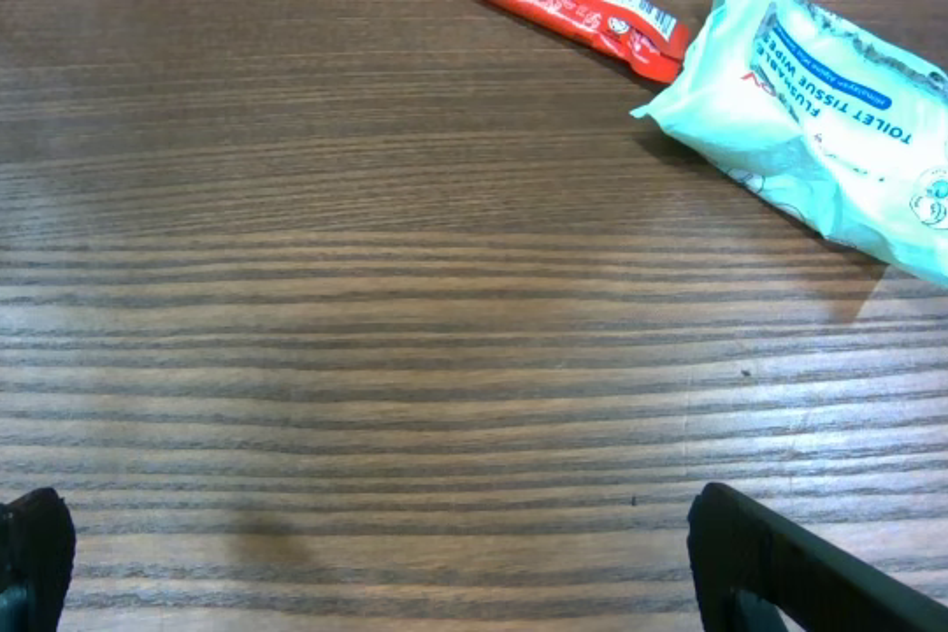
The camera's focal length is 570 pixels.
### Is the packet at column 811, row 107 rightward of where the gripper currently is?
yes

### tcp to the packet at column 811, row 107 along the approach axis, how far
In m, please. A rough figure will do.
Something like 0.13 m.

